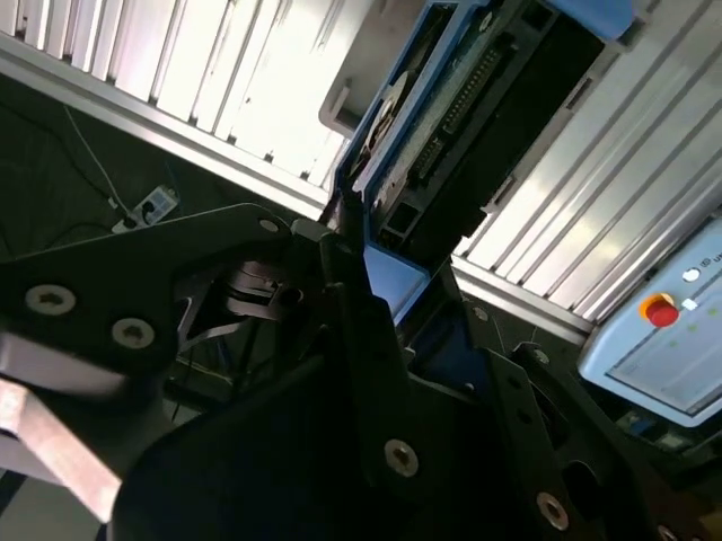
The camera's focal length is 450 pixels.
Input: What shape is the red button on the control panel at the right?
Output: Round
Input: Depth-wise, which is further back, point column 434, row 443 or point column 642, row 402?
Output: Point column 642, row 402.
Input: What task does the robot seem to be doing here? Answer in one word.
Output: Gripping
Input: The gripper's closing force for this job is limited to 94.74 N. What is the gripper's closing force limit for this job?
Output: The closing force limit is 94.74 N.
Input: Point column 77, row 160 — depth?
Output: ~1264 mm.
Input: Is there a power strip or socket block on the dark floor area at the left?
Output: Yes, a light-coloured one with a cable lies there.
Input: Is point column 496, row 303 in excess of 200 mm from the lens? Reply YES or NO.
Output: YES.
Input: is the spot at column 451, row 125 closer than 200 mm to the camera
Reply YES or NO.
Output: YES.
